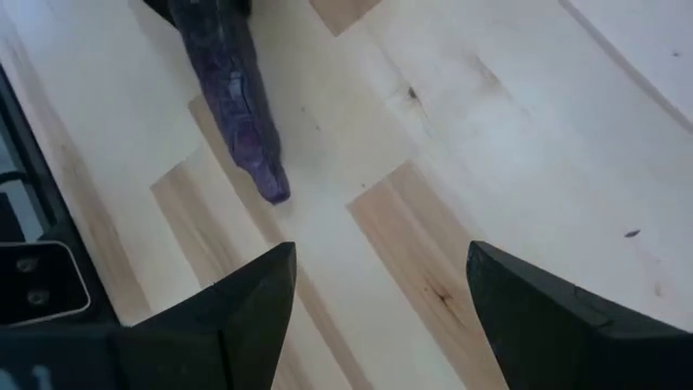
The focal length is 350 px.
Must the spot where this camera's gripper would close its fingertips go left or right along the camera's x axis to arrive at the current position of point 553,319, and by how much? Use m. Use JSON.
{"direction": "right", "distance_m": 0.028}

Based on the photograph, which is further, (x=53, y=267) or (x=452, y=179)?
(x=53, y=267)

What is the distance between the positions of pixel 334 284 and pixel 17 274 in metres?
0.149

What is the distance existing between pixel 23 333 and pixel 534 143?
0.542 feet

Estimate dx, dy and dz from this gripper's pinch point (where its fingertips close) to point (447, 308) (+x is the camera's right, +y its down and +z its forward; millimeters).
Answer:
(31, 31, 45)

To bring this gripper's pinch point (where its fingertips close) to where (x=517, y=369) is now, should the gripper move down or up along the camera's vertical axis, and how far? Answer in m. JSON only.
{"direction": "down", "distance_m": 0.021}

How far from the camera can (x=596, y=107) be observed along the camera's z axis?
146 millimetres

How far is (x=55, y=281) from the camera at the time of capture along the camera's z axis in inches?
6.94

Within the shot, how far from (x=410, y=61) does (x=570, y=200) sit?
9.4 centimetres

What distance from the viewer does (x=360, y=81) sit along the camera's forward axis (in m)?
0.173

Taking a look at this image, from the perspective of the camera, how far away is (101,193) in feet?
0.676

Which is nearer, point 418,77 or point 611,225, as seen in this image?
point 611,225

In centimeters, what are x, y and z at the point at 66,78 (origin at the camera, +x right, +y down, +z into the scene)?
(-18.1, -7.4, 22.1)

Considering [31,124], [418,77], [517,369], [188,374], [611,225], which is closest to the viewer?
[188,374]

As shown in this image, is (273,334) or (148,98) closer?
(273,334)

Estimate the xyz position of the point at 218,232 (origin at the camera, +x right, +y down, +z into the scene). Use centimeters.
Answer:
(-7.0, 1.9, 18.5)

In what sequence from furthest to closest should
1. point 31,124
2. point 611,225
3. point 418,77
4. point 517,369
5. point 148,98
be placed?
1. point 31,124
2. point 148,98
3. point 418,77
4. point 611,225
5. point 517,369

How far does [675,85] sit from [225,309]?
183 millimetres

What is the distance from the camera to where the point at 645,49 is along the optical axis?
14.4 centimetres

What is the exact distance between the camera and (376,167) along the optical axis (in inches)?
6.58

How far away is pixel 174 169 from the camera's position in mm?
195

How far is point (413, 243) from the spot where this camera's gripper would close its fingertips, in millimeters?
54

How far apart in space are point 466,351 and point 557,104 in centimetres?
11.3

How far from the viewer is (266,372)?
3.24 inches

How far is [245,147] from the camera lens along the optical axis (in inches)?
6.43

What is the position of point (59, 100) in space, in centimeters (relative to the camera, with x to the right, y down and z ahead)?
(-18.6, -6.0, 22.1)
